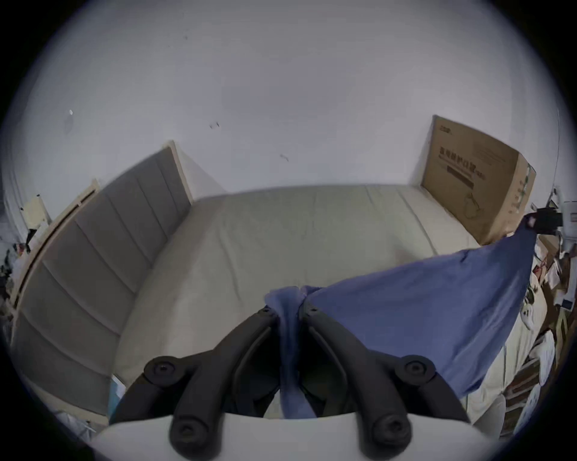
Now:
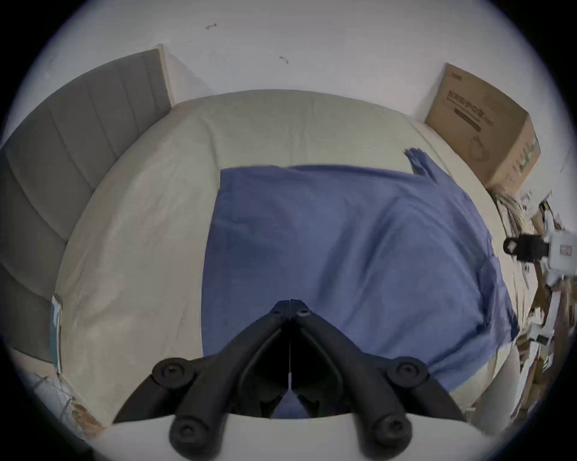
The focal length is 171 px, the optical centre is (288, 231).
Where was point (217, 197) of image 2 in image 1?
hidden
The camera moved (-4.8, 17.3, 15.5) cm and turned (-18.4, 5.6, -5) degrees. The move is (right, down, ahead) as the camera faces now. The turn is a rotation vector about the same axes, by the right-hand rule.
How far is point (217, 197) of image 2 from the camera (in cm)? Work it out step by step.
Same point in image 1: hidden, so can't triangulate
Depth ≈ 24.2 cm
